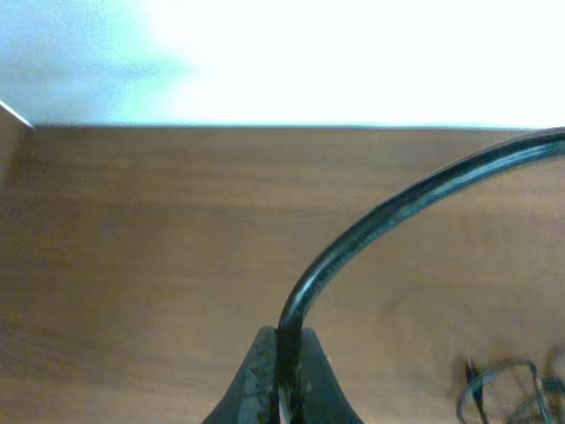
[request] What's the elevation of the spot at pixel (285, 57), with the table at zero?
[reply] 150 millimeters
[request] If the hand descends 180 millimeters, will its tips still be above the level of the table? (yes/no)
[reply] yes
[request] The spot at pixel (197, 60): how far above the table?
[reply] 148 millimeters
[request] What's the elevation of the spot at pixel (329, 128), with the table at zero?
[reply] 0 millimeters
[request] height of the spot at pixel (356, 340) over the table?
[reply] 0 millimeters
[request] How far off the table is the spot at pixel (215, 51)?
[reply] 163 millimeters
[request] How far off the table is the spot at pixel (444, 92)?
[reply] 78 millimeters
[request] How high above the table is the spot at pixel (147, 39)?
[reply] 187 millimeters
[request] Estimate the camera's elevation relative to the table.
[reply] 539 millimeters
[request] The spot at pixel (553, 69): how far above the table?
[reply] 124 millimeters
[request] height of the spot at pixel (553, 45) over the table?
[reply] 164 millimeters
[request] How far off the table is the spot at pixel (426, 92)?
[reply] 78 millimeters
